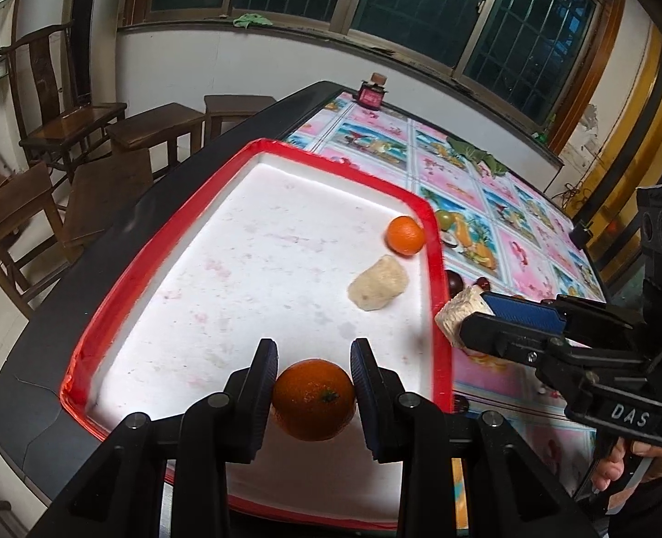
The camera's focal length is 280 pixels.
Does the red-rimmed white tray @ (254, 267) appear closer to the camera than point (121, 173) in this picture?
Yes
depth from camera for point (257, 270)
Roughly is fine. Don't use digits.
Eight inches
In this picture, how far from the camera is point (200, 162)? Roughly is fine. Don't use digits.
Eleven inches
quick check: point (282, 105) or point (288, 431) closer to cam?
Point (288, 431)
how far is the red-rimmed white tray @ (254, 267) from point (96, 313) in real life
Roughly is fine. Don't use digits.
Five inches
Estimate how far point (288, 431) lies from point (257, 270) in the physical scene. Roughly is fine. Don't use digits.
Five inches
